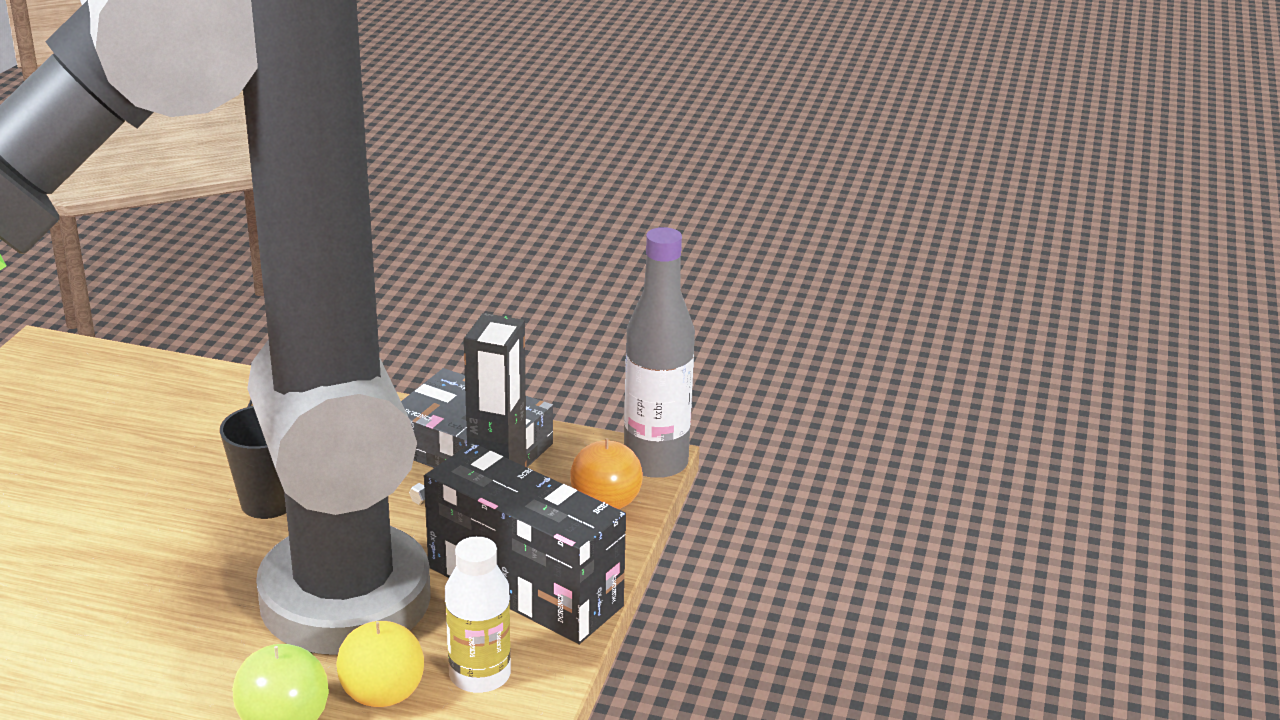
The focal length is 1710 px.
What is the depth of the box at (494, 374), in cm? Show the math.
Physical size ≈ 11.8 cm
Opposite edges: (493, 315), (496, 453)
Size in pixels = sqrt((496 - 493)^2 + (453 - 315)^2) = 138 px
Distance = focal length * physical size / size in pixels = 1710 * 11.8 / 138 = 146.2 cm
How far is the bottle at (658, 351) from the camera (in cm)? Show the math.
Physical size ≈ 5.8 cm
Opposite edges: (626, 351), (693, 353)
Size in pixels = sqrt((693 - 626)^2 + (353 - 351)^2) = 67 px
Distance = focal length * physical size / size in pixels = 1710 * 5.8 / 67 = 148.0 cm
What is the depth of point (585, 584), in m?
1.327
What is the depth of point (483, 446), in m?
1.439
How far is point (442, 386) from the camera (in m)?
1.587
